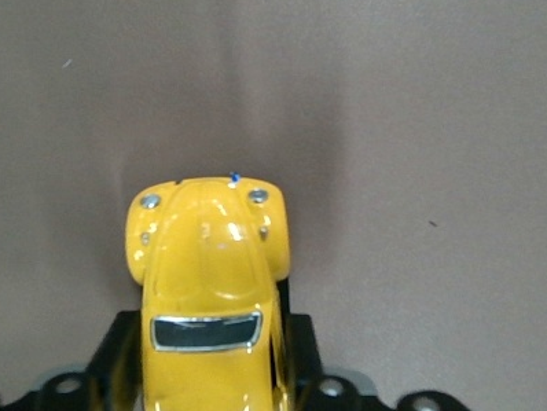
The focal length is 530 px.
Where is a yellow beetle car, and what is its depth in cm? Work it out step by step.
Pixel: (208, 239)
Endpoints: (142, 327), (282, 325)
Size in the image = √((282 - 142)² + (327 - 325)²) = 140 px
Physical size ≈ 3.7 cm
Distance = focal length × physical size / size in the image = 530 × 3.7 / 140 = 14.0 cm
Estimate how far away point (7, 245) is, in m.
0.17
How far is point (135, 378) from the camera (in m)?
0.15
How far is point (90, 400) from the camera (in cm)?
11.3
